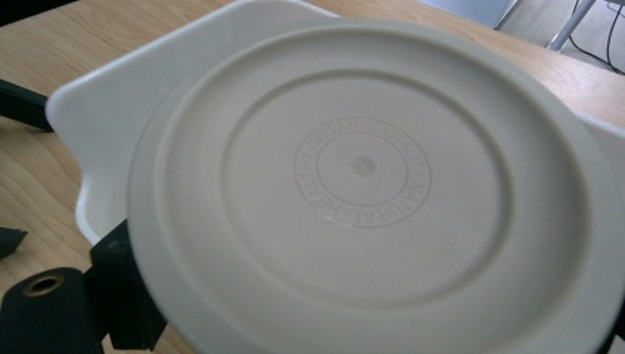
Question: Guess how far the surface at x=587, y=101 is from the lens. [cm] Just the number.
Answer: 27.4

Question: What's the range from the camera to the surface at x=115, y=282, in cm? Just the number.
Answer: 6.2

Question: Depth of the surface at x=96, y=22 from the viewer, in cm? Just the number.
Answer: 32.3

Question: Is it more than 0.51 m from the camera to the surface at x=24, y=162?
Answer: no

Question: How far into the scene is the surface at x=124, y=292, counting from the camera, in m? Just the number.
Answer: 0.063

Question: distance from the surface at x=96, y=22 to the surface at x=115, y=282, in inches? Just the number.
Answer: 14.3

